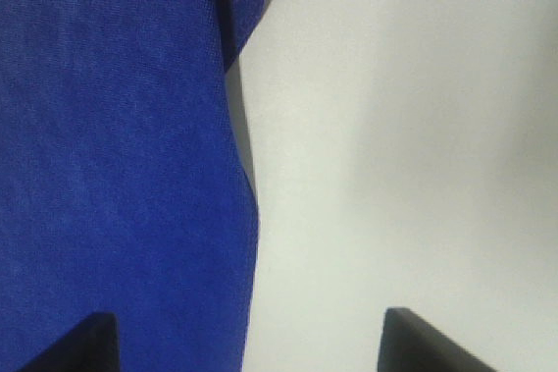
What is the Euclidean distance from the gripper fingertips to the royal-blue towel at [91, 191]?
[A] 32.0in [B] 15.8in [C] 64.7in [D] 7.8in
D
